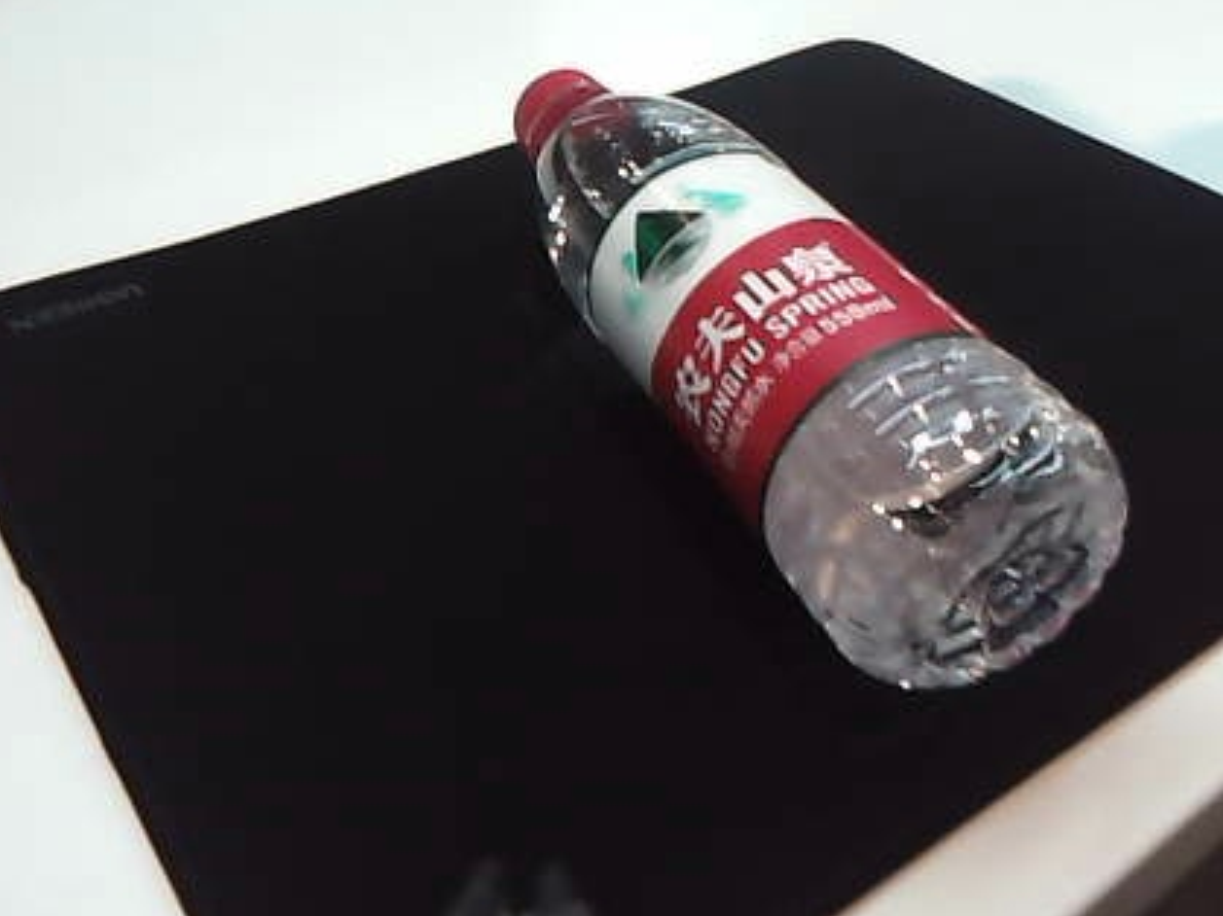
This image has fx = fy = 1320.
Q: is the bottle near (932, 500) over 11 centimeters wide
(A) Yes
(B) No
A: B
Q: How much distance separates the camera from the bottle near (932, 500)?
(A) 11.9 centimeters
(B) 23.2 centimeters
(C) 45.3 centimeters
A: B
